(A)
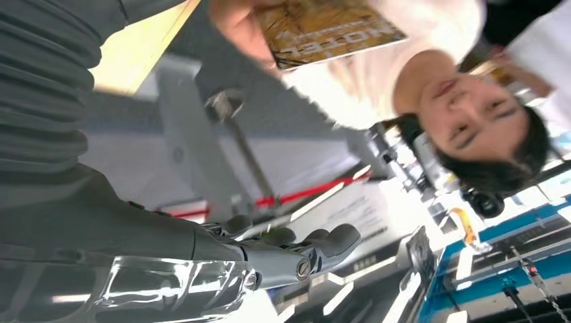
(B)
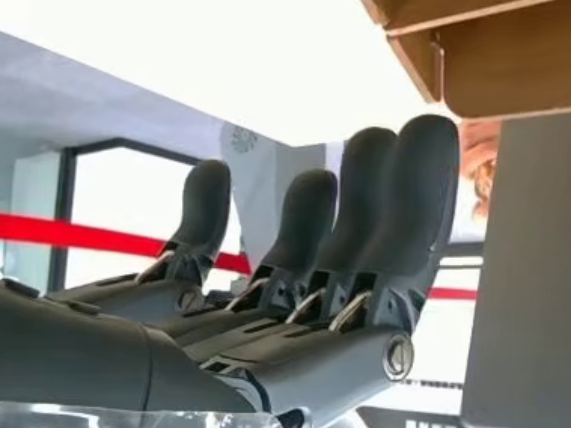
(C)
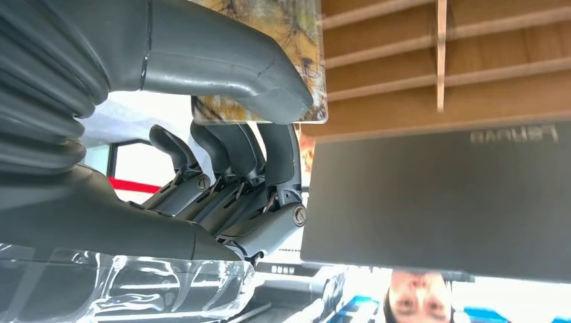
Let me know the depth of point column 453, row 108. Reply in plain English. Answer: It's 0.18m away.
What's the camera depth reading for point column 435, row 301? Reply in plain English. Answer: 0.66m from the camera.
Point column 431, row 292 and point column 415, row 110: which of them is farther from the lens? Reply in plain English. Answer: Point column 431, row 292 is more distant.
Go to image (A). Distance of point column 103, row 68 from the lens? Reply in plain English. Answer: The camera is 0.54m from point column 103, row 68.
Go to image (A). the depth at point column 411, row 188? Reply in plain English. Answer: Roughly 1.99m.
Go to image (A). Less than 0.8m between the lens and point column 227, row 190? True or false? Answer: false
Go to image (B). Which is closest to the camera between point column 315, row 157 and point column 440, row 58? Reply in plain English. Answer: It looks like point column 440, row 58 is nearer.
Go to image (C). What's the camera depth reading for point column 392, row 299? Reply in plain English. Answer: Maybe 0.71m.
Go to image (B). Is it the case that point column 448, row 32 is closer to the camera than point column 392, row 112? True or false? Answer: true
